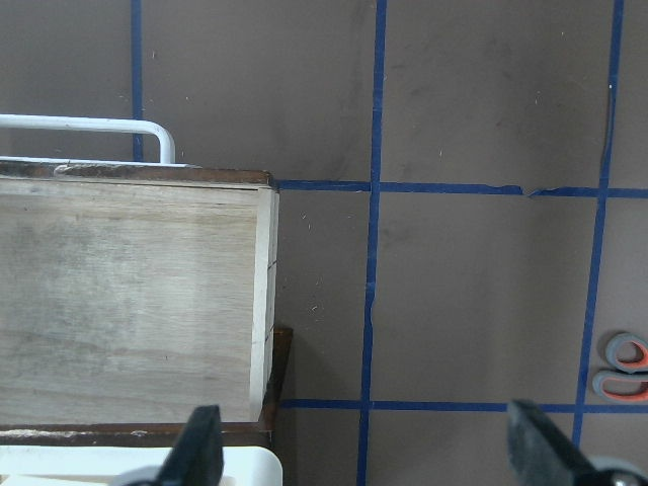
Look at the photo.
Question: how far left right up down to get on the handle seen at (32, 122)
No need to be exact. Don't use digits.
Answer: Twenty-two centimetres to the left; thirteen centimetres up

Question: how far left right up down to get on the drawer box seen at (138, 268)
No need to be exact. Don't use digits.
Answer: Sixteen centimetres to the left; two centimetres up

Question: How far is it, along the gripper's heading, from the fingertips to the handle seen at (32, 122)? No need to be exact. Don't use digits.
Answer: Nineteen centimetres

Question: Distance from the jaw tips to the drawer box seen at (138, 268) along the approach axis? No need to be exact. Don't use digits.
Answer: Twenty-two centimetres

